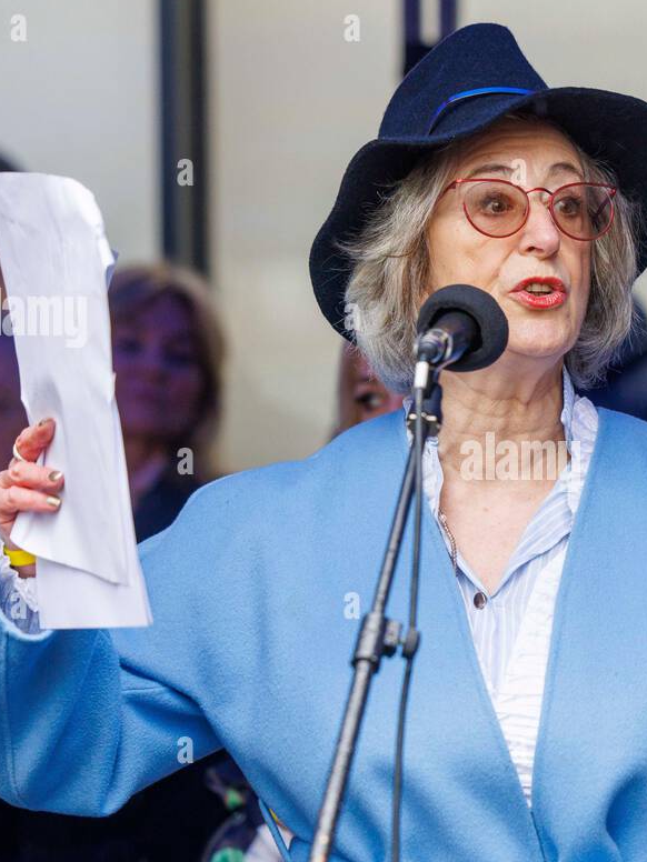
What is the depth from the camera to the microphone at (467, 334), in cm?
260.0
